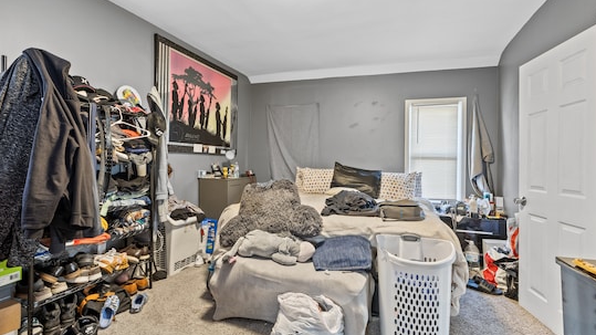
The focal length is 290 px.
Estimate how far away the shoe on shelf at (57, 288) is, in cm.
178.3
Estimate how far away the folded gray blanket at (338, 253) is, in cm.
187.8
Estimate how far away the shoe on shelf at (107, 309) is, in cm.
193.9
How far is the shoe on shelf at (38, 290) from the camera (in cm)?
170.2
